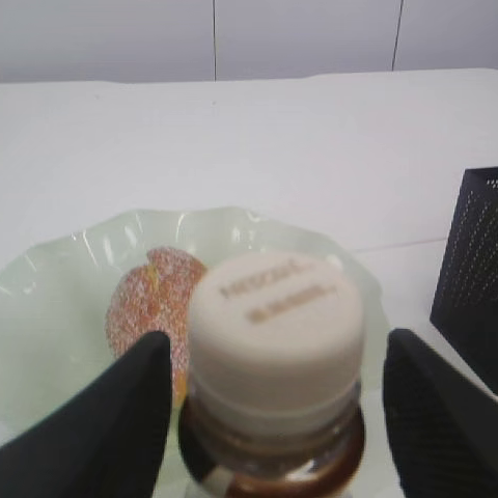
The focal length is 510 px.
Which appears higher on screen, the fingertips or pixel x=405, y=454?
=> the fingertips
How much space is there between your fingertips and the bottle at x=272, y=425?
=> 1.4 inches
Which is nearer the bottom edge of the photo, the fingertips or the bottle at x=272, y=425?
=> the bottle at x=272, y=425
